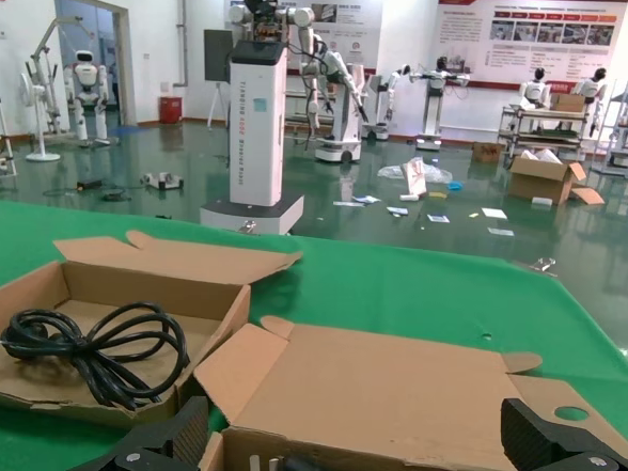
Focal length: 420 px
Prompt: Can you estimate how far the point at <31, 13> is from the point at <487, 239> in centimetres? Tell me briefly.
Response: Best guess: 557 centimeters.

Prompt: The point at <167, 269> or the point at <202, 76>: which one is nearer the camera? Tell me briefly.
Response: The closer one is the point at <167, 269>.

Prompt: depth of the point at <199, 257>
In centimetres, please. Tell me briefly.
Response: It's 65 centimeters away.

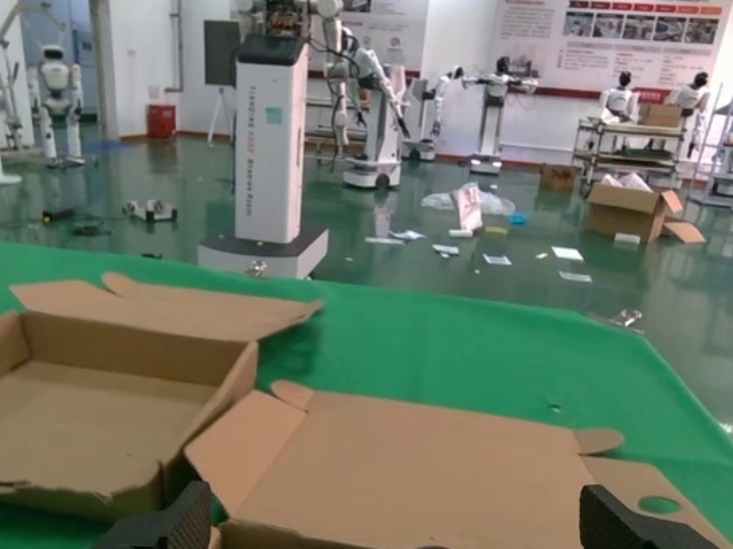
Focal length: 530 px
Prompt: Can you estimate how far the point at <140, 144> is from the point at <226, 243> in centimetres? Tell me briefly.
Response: Best guess: 509 centimeters.

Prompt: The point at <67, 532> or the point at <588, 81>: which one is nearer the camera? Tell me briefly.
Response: The closer one is the point at <67, 532>.

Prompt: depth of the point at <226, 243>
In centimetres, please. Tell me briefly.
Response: It's 258 centimeters away.

